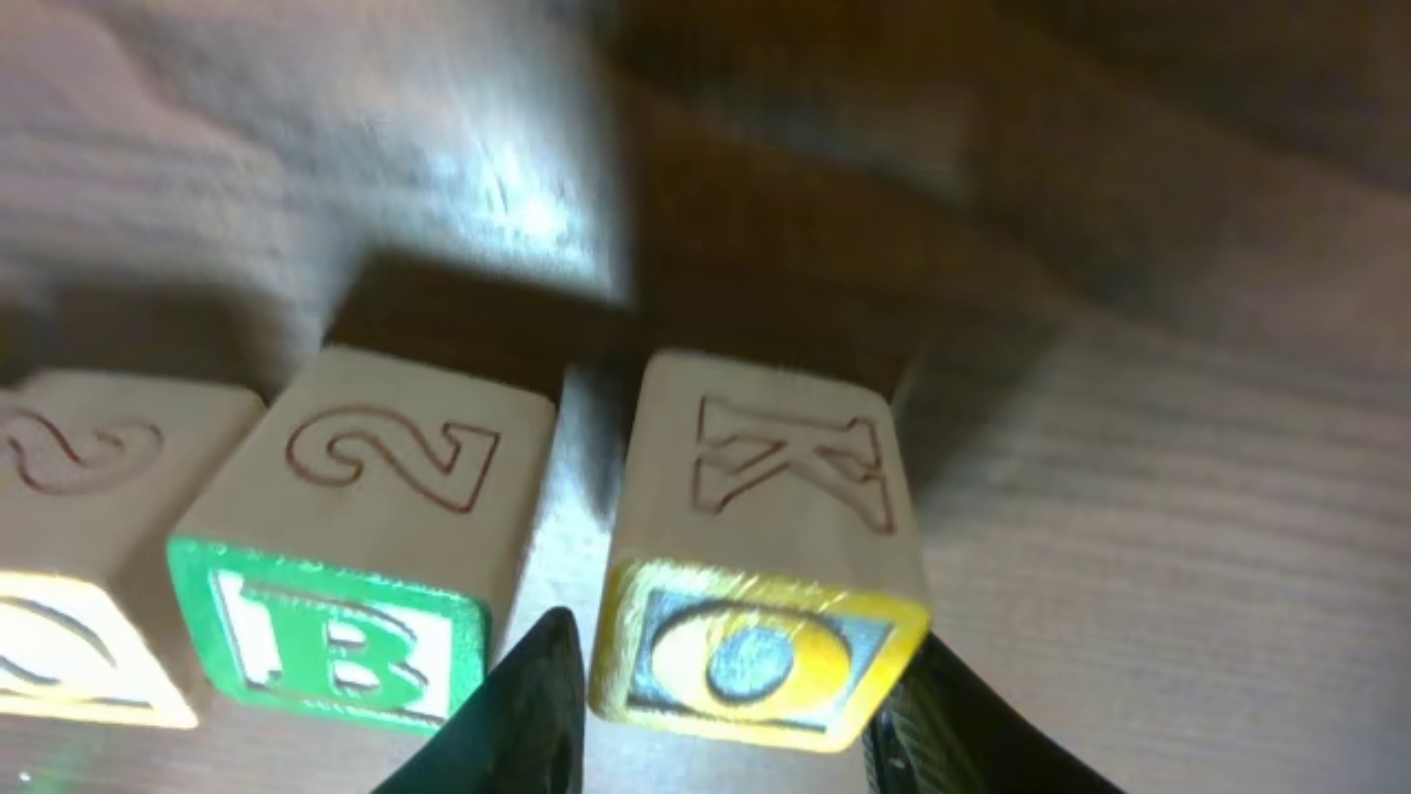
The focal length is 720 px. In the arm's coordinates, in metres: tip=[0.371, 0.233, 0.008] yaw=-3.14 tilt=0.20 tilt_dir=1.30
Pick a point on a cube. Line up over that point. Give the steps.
Cube: pixel (766, 616)
Spot straight below the gripper: (703, 559)
Gap right in the image ≈ 0.007 m
Gap up in the image ≈ 0.028 m, ignoring height (the point only appears below the landing spot because of the viewpoint)
Image right, in the arm's axes = (cos(yaw), sin(yaw)) = (cos(-3.14), sin(-3.14)) = (-1.000, -0.002)
Image up, in the arm's axes = (-sin(yaw), cos(yaw)) = (0.002, -1.000)
Move = gap right × image right + gap up × image up = 0.007 × (-1.000, -0.002) + 0.028 × (0.002, -1.000) = (-0.007, -0.028) m
New position = tip + move = (0.371, 0.233) + (-0.007, -0.028) = (0.364, 0.205) m
Distance to move = √((-0.007)² + (-0.028)²) = 0.029 m
Lined up before the move (within 0.02 m)? 0.029 ≥ 0.02, so no
